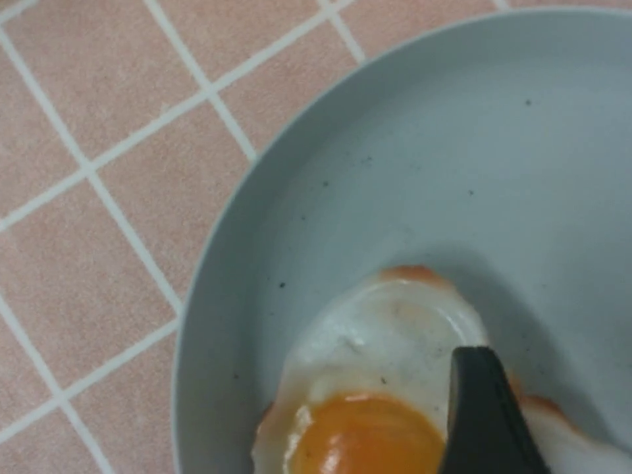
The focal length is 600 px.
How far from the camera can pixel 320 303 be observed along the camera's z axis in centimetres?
16.5

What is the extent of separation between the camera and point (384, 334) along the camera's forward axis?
0.506 ft

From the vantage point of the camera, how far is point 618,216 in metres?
0.162

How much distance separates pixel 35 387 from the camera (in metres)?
0.167

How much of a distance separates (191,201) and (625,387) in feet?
0.424

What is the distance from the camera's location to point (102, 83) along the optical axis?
171 mm

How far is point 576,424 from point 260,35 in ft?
0.450

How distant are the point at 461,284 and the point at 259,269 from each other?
0.055 meters

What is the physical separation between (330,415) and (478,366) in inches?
2.39

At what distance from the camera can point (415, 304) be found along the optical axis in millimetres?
154

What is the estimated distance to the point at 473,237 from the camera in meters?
0.164

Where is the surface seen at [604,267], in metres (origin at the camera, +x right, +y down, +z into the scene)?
(0.079, 0.008, 0.161)

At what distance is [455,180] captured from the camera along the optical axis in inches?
6.49

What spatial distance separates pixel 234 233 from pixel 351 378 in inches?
1.89

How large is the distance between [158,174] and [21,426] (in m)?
0.078

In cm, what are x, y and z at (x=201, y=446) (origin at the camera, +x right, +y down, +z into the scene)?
(-2.8, 5.2, 14.8)

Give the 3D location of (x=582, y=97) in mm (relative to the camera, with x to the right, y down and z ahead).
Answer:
(73, -39, 163)

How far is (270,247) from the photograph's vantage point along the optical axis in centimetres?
16.0

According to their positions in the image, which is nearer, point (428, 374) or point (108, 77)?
point (428, 374)
